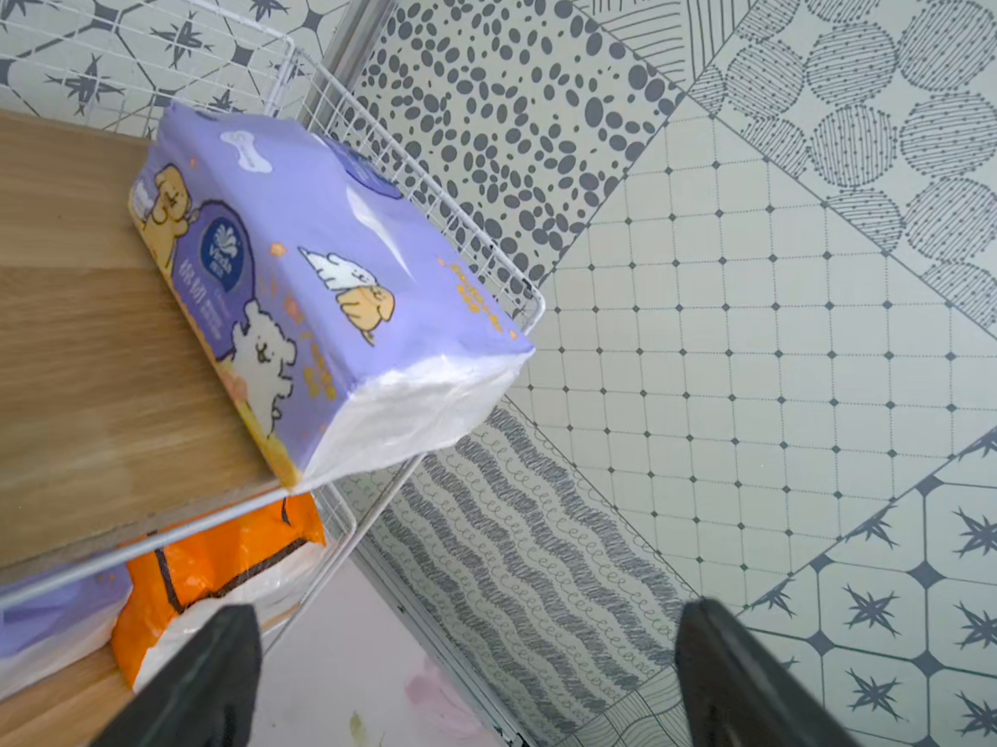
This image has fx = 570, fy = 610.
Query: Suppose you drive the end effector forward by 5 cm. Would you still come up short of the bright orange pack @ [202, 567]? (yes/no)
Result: Yes
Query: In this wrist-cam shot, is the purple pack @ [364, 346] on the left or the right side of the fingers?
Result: left
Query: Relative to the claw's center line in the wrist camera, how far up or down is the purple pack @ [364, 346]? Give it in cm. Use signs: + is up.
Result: 0.9
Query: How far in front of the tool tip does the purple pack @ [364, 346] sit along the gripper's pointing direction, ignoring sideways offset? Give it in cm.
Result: 7.6
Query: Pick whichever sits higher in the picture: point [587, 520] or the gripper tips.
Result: Point [587, 520]
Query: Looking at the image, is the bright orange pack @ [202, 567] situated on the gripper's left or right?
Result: left
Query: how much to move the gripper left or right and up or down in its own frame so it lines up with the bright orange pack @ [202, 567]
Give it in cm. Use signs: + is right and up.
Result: [-11.7, -11.6]
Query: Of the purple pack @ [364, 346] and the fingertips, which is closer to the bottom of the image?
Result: The fingertips
